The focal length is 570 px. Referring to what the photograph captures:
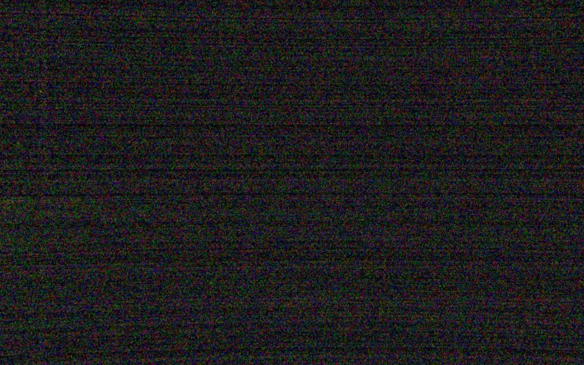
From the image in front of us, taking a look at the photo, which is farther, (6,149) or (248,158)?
(6,149)

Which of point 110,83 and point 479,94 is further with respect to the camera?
point 110,83

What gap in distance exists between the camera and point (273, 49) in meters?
26.9

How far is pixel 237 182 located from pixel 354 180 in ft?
9.28

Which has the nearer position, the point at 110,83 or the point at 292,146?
the point at 292,146

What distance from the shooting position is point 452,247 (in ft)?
20.5

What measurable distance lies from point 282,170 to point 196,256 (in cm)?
447

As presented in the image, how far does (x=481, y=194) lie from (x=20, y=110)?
36395mm

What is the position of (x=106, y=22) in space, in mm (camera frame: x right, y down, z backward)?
(-7776, -6547, -25150)

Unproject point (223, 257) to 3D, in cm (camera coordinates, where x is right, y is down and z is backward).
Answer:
(-92, 99, -823)

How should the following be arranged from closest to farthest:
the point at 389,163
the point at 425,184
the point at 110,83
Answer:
the point at 425,184, the point at 389,163, the point at 110,83

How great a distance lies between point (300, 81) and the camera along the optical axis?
2089 centimetres

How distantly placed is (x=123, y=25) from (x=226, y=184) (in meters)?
16.0

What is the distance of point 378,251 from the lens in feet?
29.5

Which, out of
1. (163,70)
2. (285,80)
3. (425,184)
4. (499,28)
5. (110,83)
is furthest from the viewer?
(110,83)

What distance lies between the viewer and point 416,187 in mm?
9654

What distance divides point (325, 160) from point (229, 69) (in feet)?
52.1

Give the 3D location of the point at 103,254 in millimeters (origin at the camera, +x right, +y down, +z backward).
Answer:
(-2814, 1035, -9183)

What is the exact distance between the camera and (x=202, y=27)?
2972cm

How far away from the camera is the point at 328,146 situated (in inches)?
499

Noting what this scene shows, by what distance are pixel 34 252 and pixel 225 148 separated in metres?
6.30

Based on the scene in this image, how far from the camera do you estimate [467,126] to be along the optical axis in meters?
11.4

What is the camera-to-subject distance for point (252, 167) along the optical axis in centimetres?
1319
